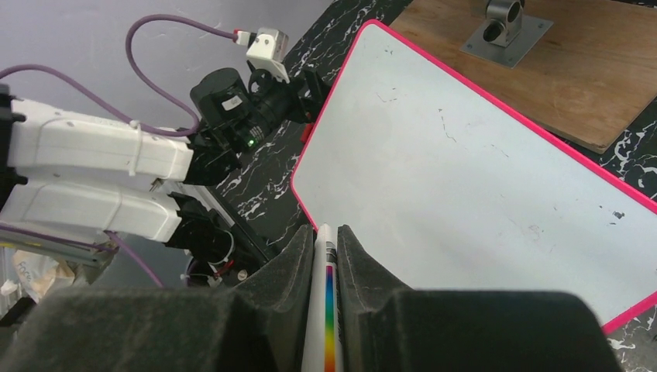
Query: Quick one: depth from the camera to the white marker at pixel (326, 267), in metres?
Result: 0.112 m
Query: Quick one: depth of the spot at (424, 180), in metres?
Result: 0.375 m
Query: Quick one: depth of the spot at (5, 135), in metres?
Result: 0.305 m
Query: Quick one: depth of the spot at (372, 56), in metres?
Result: 0.439 m
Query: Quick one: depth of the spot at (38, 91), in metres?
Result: 0.584 m
